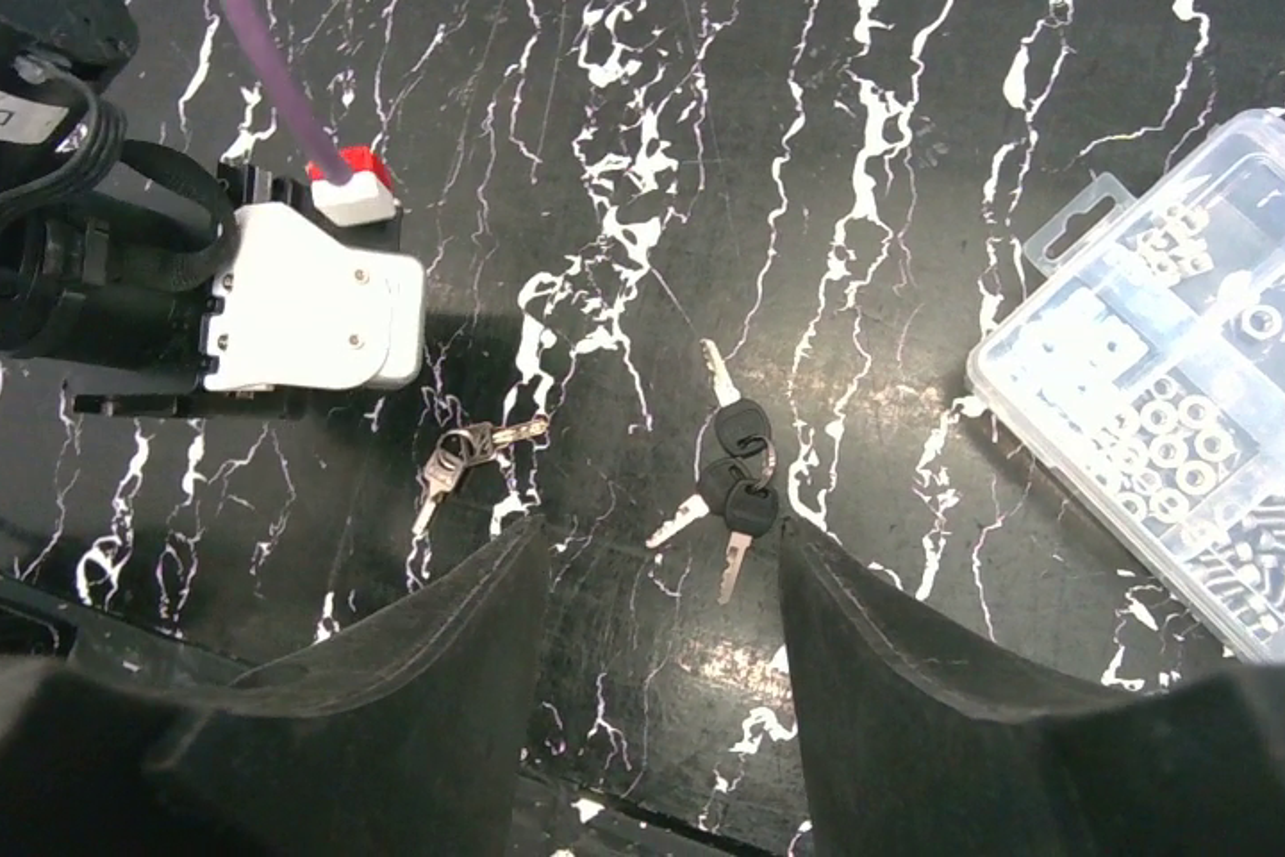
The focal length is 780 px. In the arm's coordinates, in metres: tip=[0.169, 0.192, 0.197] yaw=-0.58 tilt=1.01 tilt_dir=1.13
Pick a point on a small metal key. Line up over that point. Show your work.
Small metal key: pixel (750, 513)
Going straight down, the gripper lands at: (759, 533)
Gap right in the image ≈ -0.003 m
Gap up in the image ≈ 0.009 m
Image right, in the arm's axes = (cos(yaw), sin(yaw)) = (cos(-0.58), sin(-0.58)) = (0.836, -0.548)
Image up, in the arm's axes = (-sin(yaw), cos(yaw)) = (0.548, 0.836)
Move = gap right * image right + gap up * image up = -0.003 * (0.836, -0.548) + 0.009 * (0.548, 0.836) = (0.002, 0.009) m
Goal = tip + move = (0.169, 0.192) + (0.002, 0.009) = (0.171, 0.201) m
Distance to move = sqrt(0.002^2 + 0.009^2) = 0.009 m
Already lined up (within 0.02 m)? 0.009 < 0.02, so yes
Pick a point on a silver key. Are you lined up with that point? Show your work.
Silver key: pixel (723, 388)
Going straight down, the gripper lands at: (759, 533)
Gap right in the image ≈ -0.014 m
Gap up in the image ≈ 0.063 m
Image right, in the arm's axes = (cos(yaw), sin(yaw)) = (cos(-0.58), sin(-0.58)) = (0.836, -0.548)
Image up, in the arm's axes = (-sin(yaw), cos(yaw)) = (0.548, 0.836)
Move = gap right * image right + gap up * image up = -0.014 * (0.836, -0.548) + 0.063 * (0.548, 0.836) = (0.023, 0.060) m
Goal = tip + move = (0.169, 0.192) + (0.023, 0.060) = (0.192, 0.252) m
Distance to move = sqrt(0.023^2 + 0.060^2) = 0.064 m
Lined up (within 0.02 m)? 0.064 >= 0.02, so no
